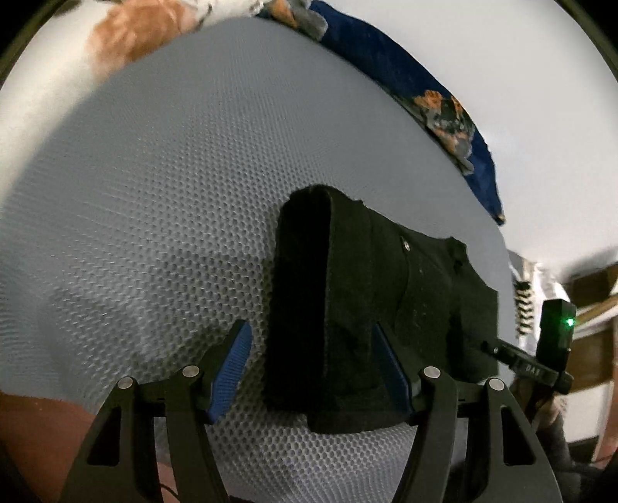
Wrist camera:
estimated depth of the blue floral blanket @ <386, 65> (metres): 0.364
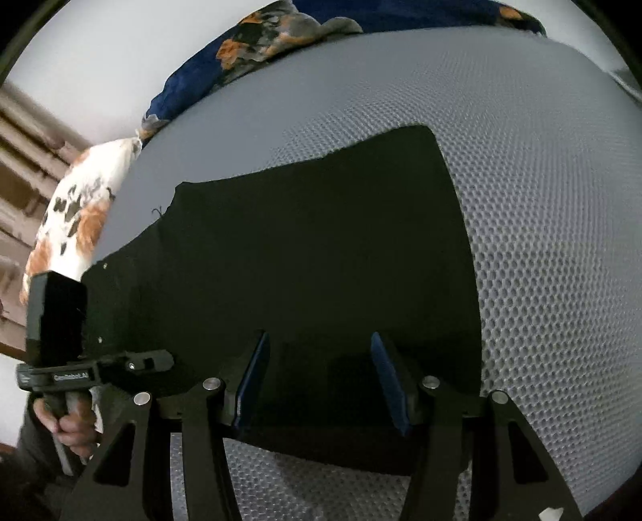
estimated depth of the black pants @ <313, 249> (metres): 0.154
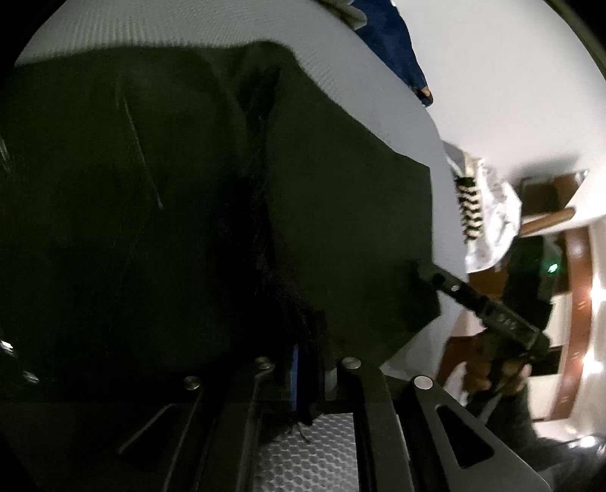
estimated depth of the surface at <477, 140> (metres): 0.745
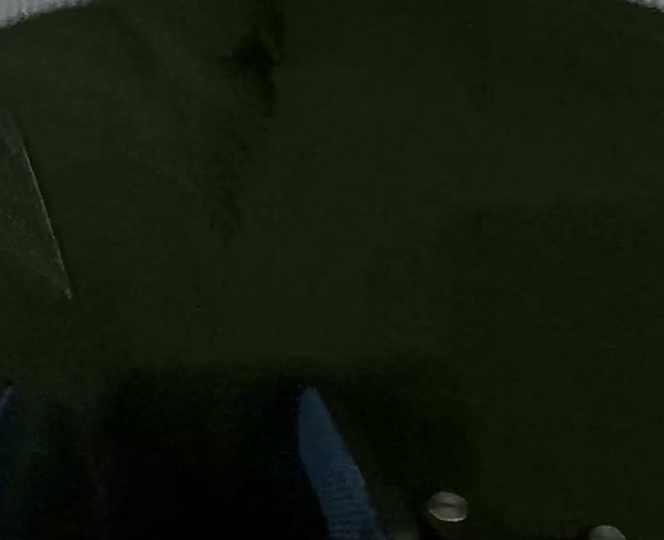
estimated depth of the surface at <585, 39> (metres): 0.153
